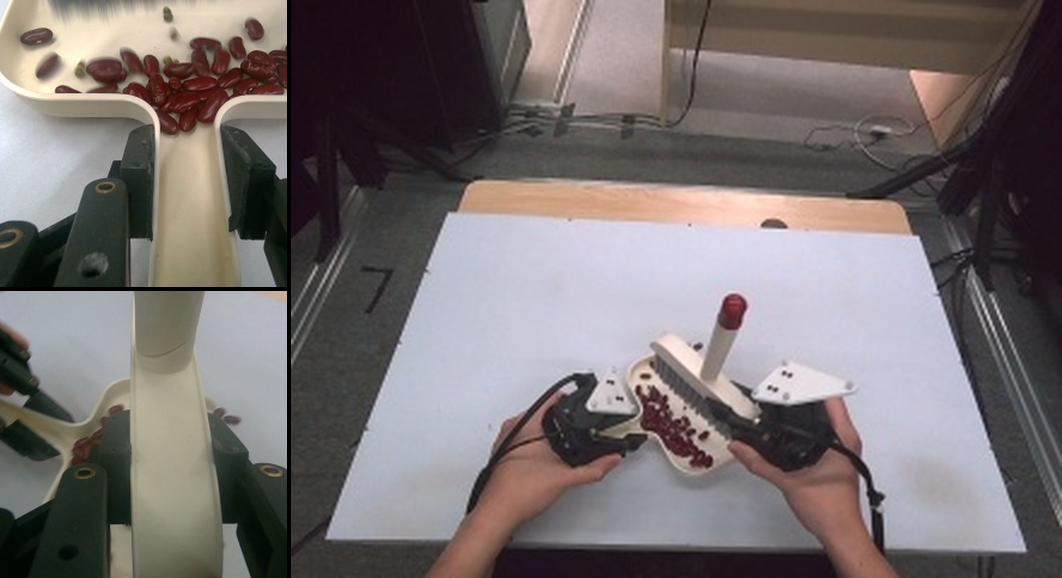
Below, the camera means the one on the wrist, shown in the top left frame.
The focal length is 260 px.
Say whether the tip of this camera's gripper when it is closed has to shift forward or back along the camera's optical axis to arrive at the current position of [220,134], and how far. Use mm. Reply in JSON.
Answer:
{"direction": "back", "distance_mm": 21}

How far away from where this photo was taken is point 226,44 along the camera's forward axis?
0.129 m

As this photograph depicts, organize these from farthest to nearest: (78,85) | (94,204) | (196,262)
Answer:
(78,85) → (196,262) → (94,204)

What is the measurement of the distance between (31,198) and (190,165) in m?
0.076

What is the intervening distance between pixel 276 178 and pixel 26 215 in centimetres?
10.5

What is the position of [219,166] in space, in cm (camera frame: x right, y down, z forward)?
(2.6, 0.8, 8.7)

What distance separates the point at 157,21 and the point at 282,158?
0.097m

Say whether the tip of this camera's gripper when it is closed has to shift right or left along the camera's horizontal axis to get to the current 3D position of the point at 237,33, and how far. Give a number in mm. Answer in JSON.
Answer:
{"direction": "right", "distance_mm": 33}

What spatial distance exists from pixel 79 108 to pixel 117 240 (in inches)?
2.47

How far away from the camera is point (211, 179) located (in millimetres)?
94

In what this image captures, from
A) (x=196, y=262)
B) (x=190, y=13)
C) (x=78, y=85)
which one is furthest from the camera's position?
(x=190, y=13)

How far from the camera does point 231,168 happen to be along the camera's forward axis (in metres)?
0.077

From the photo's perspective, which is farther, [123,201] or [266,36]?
[266,36]

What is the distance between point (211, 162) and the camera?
0.317ft

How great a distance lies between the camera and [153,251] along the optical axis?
81 mm

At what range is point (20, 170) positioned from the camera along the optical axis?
5.02 inches

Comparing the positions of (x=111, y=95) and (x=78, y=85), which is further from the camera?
(x=78, y=85)

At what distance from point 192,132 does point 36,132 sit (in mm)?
80

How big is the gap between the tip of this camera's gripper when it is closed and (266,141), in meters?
0.048

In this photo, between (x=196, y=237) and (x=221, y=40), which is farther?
(x=221, y=40)

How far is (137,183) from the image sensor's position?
71 mm

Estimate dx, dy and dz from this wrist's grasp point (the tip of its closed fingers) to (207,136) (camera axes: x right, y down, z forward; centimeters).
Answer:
(0.9, -0.5, -0.9)

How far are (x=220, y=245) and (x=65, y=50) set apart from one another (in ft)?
0.379

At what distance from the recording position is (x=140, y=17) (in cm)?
14.4

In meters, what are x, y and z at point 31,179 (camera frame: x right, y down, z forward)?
(-0.052, 0.017, 0.126)

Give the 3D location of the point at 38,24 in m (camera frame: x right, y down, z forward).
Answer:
(-0.056, -0.064, 0.143)

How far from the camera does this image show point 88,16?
0.145 m
